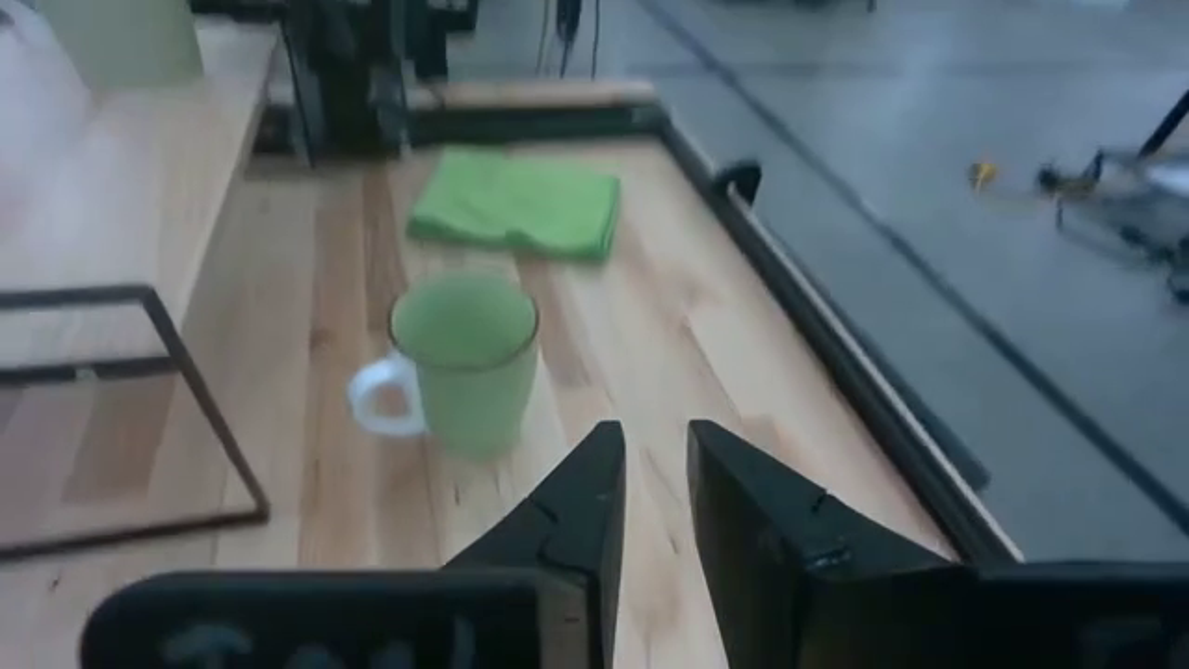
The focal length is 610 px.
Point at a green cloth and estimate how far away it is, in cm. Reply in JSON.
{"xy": [506, 203], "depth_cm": 60.3}
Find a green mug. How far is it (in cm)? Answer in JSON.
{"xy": [465, 318], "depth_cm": 39.8}
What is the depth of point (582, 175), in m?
0.66
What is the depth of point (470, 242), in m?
0.57
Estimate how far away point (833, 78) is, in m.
3.35
